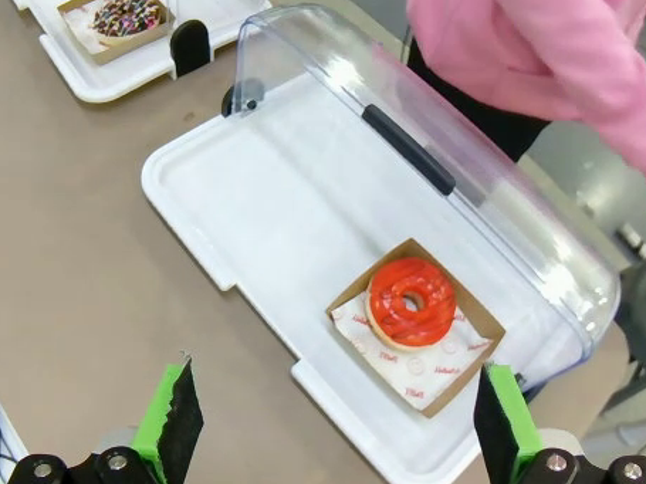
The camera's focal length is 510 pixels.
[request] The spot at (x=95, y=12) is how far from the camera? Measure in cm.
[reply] Approx. 64.8 cm.
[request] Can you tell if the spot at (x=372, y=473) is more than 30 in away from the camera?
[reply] No.
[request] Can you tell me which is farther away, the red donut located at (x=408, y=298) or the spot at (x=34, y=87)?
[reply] The spot at (x=34, y=87).
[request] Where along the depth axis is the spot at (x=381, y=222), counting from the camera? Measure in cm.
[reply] Approx. 57.0 cm.
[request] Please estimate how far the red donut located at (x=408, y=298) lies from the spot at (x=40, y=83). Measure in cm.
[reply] Approx. 54.8 cm.
